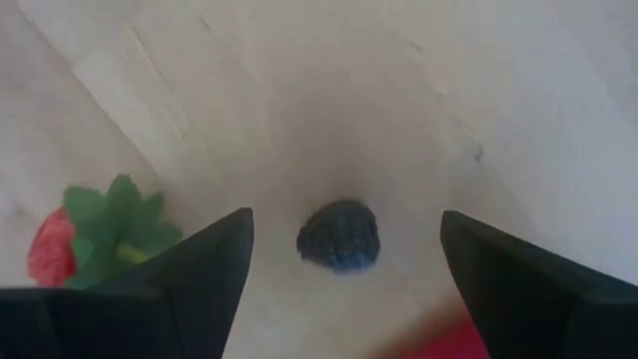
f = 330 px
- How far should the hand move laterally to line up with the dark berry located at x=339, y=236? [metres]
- 0.004 meters left.
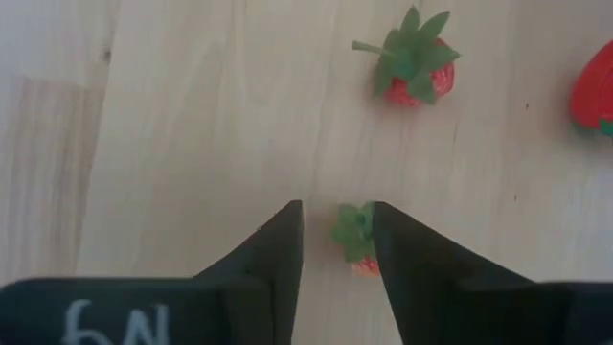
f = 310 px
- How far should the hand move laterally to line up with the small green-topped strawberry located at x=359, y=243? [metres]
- 0.012 meters right.
